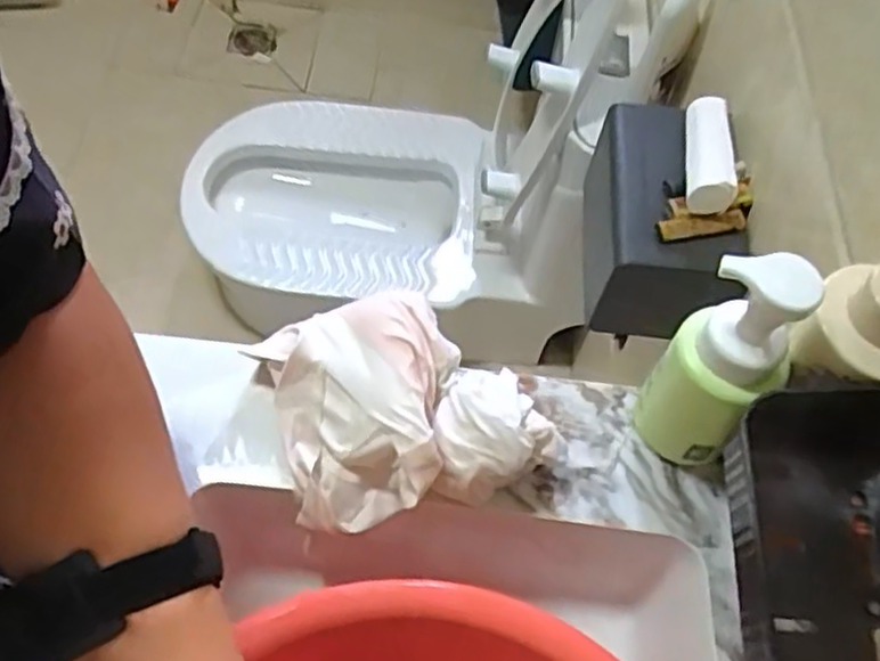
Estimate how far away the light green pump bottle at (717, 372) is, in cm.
45.4
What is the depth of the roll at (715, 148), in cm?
71.5
